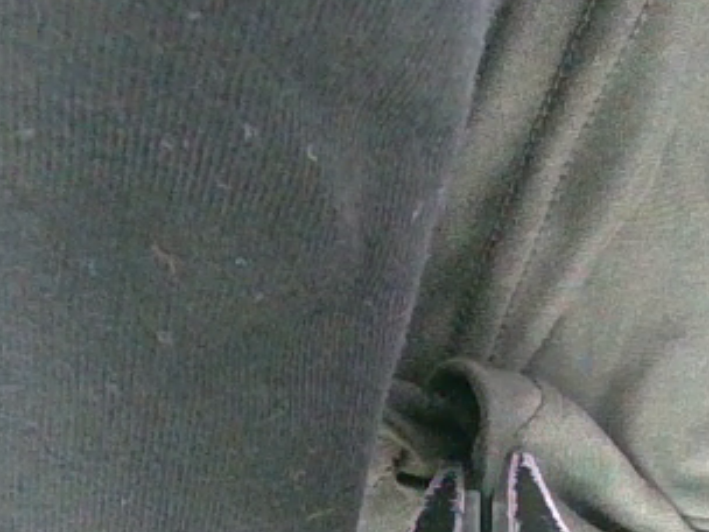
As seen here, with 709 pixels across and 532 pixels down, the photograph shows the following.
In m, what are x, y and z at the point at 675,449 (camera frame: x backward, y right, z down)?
(-0.188, 0.069, 0.039)

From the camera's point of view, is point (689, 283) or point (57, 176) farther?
point (689, 283)

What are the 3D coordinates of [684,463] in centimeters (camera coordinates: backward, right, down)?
(-19.0, 7.2, 4.3)

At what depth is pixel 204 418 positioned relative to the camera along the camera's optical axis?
3.72 inches

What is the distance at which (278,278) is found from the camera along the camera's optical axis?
95 millimetres

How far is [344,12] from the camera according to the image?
0.093m

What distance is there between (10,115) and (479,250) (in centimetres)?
9.0

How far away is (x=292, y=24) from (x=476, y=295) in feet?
0.259

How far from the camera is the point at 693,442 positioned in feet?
0.617

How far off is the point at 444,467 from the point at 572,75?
63 mm

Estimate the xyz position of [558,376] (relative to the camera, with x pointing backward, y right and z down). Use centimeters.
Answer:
(-17.8, 4.1, 2.2)

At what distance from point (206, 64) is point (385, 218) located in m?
0.027

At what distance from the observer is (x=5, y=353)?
87 millimetres

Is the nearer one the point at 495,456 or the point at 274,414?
the point at 274,414

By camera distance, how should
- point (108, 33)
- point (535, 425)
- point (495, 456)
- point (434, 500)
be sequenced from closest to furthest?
point (108, 33) < point (434, 500) < point (495, 456) < point (535, 425)

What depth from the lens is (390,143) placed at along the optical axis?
0.331ft

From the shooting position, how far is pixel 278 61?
0.295ft

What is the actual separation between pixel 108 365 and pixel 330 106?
0.033m

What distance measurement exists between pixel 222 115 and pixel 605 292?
10.3 centimetres

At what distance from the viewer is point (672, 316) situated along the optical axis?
176mm

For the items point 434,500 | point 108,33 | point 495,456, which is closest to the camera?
point 108,33

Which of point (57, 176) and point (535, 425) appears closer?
point (57, 176)

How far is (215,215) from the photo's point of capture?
90 millimetres
